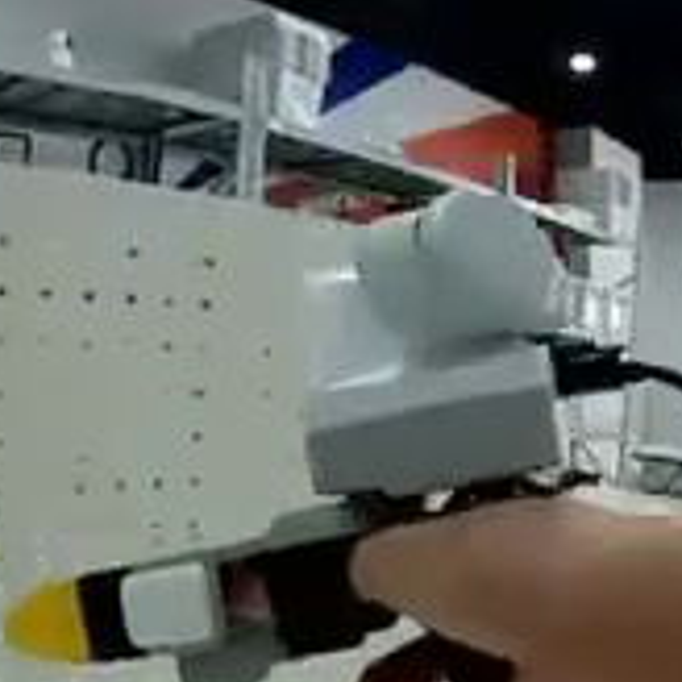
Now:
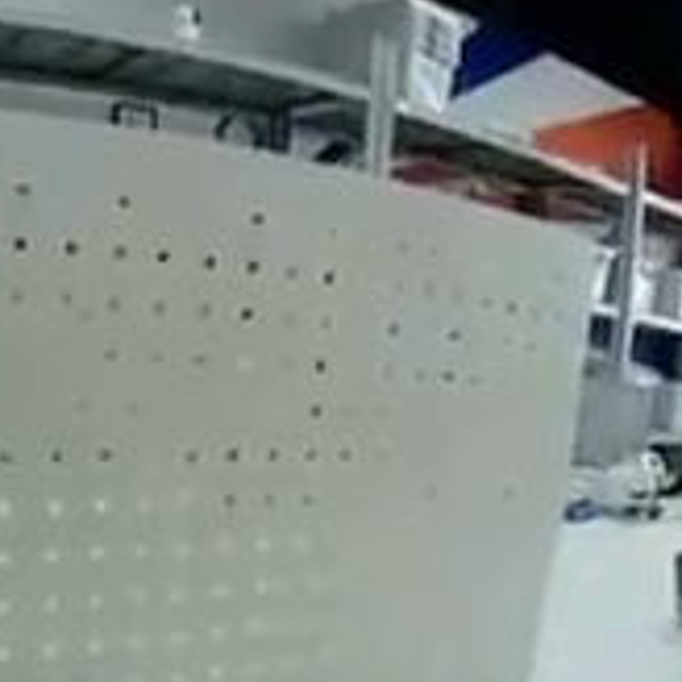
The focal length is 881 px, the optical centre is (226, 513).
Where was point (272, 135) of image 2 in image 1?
[145, 156]
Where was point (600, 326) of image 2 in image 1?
hidden
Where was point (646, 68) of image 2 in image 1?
[514, 75]
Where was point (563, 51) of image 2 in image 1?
[430, 62]
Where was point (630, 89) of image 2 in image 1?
[496, 96]
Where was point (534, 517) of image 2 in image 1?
hidden
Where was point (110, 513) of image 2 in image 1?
[45, 546]
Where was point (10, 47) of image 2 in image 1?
out of view
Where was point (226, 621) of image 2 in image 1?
hidden
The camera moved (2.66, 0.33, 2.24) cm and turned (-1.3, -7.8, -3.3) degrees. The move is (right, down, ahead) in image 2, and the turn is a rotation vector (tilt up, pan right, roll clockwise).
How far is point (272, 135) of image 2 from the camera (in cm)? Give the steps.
Match in image 1: (145, 156)
Lens distortion: too large to triangulate
Depth by eye ≈ 310.8 cm
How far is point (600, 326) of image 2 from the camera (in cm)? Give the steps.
Match in image 1: hidden, so can't triangulate
Depth by eye ≈ 376.7 cm
